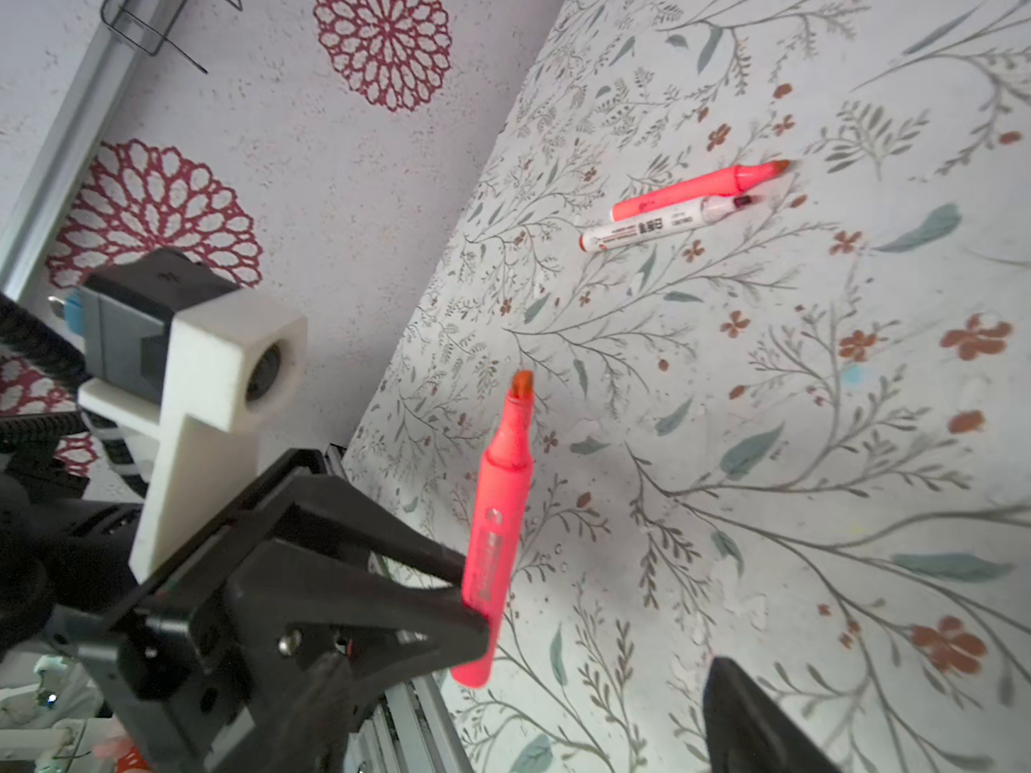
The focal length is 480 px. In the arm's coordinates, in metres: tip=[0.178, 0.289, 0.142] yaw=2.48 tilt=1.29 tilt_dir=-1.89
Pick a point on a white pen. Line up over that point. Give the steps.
White pen: pixel (704, 210)
Going straight down, the gripper lands at: (804, 734)
Offset right in the picture: about 0.038 m (measured parallel to the ground, though from here the point appears left of the landing spot)
Offset up in the picture: about 0.231 m
Picture right, in the arm's axes = (cos(yaw), sin(yaw)) = (cos(2.48), sin(2.48)) = (-0.789, 0.614)
Picture up, in the arm's axes = (-sin(yaw), cos(yaw)) = (-0.614, -0.789)
Move = offset right * picture right + offset up * picture up = 0.038 * (-0.789, 0.614) + 0.231 * (-0.614, -0.789) = (-0.172, -0.159) m
New position = tip + move = (0.178, 0.289) + (-0.172, -0.159) = (0.006, 0.130) m
Length of the move = sqrt((-0.172)^2 + (-0.159)^2) = 0.234 m
Lined up before moving (within 0.02 m)? 0.234 >= 0.02, so no
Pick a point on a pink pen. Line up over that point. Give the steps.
Pink pen: pixel (505, 468)
Going straight down, the gripper lands at: (804, 734)
Offset right in the picture: about -0.009 m
Offset up in the picture: about 0.052 m
Picture right, in the arm's axes = (cos(yaw), sin(yaw)) = (cos(2.48), sin(2.48)) = (-0.789, 0.614)
Picture up, in the arm's axes = (-sin(yaw), cos(yaw)) = (-0.614, -0.789)
Move = offset right * picture right + offset up * picture up = -0.009 * (-0.789, 0.614) + 0.052 * (-0.614, -0.789) = (-0.025, -0.047) m
New position = tip + move = (0.178, 0.289) + (-0.025, -0.047) = (0.153, 0.242) m
Length of the move = sqrt((-0.025)^2 + (-0.047)^2) = 0.053 m
Lined up before moving (within 0.02 m)? 0.053 >= 0.02, so no
